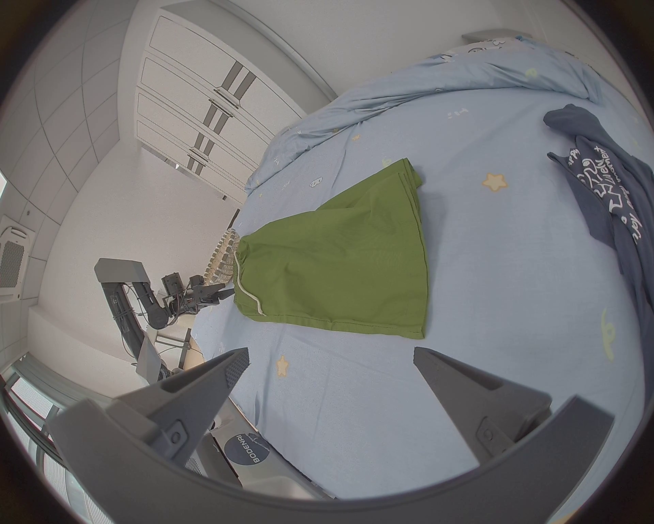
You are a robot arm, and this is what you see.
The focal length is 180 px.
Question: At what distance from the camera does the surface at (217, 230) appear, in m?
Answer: 3.144

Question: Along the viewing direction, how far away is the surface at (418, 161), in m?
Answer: 0.275

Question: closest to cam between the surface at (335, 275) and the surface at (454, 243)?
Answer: surface at (454, 243)

